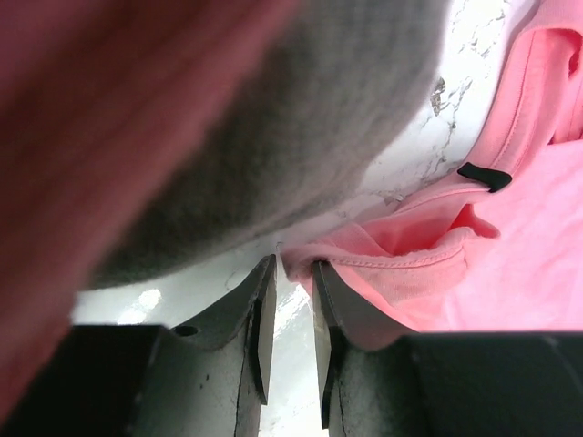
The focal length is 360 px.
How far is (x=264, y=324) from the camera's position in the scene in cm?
12.1

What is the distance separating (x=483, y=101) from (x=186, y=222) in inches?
5.76

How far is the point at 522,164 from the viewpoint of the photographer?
17.4 cm

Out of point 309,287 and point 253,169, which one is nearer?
point 253,169

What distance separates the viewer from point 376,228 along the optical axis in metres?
0.160

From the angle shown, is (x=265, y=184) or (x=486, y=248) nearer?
(x=265, y=184)

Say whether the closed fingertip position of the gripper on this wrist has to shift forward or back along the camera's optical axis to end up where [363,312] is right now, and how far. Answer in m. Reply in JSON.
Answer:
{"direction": "back", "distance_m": 0.062}

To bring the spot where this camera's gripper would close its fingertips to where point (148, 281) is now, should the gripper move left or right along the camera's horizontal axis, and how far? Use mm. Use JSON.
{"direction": "left", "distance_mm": 55}

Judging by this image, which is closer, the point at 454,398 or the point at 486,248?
the point at 454,398

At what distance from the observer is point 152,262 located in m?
0.133

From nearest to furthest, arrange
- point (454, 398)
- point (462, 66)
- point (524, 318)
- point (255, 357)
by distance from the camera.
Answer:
point (454, 398) → point (255, 357) → point (462, 66) → point (524, 318)

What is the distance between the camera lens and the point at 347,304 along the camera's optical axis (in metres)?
0.092

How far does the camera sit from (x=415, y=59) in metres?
0.147

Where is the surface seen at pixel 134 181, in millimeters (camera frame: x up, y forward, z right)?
(13, 122, -56)

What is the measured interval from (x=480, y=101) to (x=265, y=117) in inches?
4.18

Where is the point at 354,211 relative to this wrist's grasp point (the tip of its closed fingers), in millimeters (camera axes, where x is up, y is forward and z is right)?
(22, 12, 28)

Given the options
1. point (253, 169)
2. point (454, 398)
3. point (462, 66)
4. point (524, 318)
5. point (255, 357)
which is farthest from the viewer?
point (524, 318)

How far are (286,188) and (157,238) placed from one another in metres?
0.052

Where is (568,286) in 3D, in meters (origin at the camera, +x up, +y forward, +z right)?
(-0.041, 0.219, 0.169)

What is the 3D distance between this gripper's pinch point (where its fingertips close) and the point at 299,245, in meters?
0.010

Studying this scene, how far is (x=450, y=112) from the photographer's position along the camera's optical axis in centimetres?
16.3

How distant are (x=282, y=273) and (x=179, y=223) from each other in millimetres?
50

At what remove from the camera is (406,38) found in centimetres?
14.2

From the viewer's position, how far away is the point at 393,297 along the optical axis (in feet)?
0.510

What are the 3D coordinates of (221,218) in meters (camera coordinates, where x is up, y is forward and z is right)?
(0.000, 0.137, -0.029)

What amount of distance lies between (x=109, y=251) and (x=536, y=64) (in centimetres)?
19.8

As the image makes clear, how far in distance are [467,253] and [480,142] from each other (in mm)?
56
